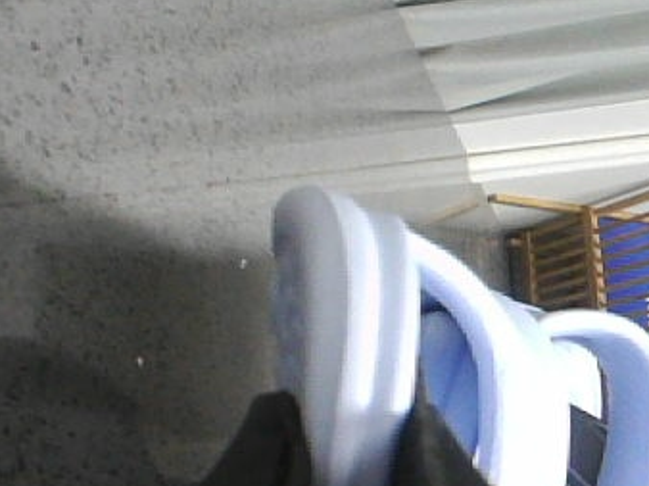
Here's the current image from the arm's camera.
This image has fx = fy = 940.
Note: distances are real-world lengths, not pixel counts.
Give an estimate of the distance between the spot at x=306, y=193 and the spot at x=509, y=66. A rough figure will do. Close to 0.77 metres.
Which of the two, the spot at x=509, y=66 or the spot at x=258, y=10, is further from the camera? The spot at x=509, y=66 is farther.
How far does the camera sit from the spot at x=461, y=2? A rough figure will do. Close to 0.75 metres.
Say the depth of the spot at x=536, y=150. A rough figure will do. Approximately 1.11 metres.
